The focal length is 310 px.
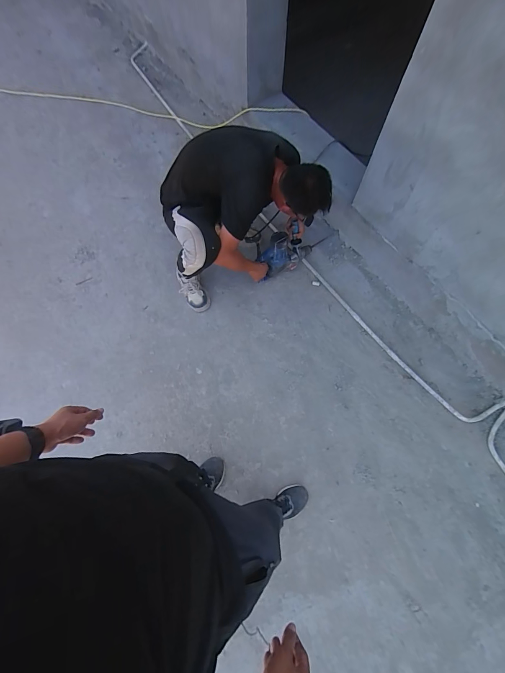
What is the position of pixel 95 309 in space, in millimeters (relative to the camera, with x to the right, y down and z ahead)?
(-842, -147, 1653)

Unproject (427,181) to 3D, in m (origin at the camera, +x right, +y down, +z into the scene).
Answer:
(0.660, -0.584, 1.166)

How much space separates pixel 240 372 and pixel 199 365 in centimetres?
21.1

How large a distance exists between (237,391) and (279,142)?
1.081 metres

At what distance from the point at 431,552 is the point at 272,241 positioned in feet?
4.919

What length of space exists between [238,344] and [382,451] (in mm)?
829

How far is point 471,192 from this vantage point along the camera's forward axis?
1.060 metres

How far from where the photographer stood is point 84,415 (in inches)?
25.13

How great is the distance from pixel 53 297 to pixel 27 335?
23.7cm

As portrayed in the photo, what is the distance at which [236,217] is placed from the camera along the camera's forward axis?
1.321 metres

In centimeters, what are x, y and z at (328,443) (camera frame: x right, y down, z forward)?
(34.6, 48.9, 141.2)

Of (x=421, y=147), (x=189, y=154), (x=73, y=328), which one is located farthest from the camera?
(x=73, y=328)

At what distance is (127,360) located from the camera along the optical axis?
60.99 inches

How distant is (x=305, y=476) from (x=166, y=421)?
685 mm

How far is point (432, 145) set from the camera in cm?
108.1

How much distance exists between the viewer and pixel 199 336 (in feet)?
5.233

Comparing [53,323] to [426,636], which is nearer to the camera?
[426,636]

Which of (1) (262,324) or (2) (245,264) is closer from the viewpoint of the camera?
(2) (245,264)

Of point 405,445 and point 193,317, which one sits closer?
point 405,445

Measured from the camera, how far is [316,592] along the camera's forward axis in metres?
1.205

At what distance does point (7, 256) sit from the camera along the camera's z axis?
5.784 ft

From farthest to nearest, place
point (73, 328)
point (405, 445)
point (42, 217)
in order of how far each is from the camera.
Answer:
1. point (42, 217)
2. point (73, 328)
3. point (405, 445)

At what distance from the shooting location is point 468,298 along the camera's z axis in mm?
1309
